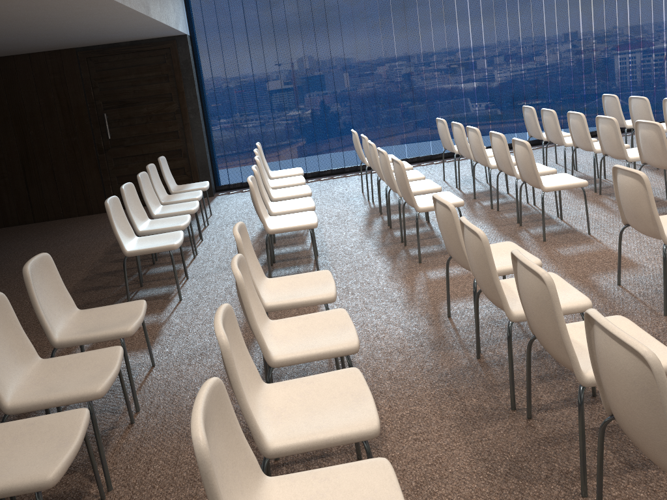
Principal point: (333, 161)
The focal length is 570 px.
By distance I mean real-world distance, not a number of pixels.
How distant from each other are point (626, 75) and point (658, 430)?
9045 millimetres

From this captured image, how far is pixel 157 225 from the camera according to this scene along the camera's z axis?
5.51m

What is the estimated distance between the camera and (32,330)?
4516mm

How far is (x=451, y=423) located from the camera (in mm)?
2744

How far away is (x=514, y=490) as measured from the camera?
2286mm

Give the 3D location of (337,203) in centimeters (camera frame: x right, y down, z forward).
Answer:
(5, 54, 736)

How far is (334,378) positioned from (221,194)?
668cm

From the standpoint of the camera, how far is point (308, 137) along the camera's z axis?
9.01 metres

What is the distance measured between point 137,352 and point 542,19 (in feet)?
25.9

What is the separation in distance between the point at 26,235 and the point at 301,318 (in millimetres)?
6263

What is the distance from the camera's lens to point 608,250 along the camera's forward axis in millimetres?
4630

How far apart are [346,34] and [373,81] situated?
32.7 inches

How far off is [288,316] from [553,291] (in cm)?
242

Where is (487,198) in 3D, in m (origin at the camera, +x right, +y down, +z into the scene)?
(1.79, 0.43, 6.65)

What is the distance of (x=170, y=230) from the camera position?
5290 millimetres

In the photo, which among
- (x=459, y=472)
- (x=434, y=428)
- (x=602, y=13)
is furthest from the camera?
(x=602, y=13)

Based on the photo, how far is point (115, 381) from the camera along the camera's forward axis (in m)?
3.55

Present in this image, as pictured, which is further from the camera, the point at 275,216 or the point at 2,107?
the point at 2,107

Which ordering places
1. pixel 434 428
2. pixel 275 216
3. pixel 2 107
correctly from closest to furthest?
pixel 434 428 < pixel 275 216 < pixel 2 107

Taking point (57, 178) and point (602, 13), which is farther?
point (602, 13)

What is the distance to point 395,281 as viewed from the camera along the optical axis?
180 inches

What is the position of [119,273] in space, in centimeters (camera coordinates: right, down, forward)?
(-212, 111, 564)

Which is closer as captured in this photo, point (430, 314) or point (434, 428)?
point (434, 428)
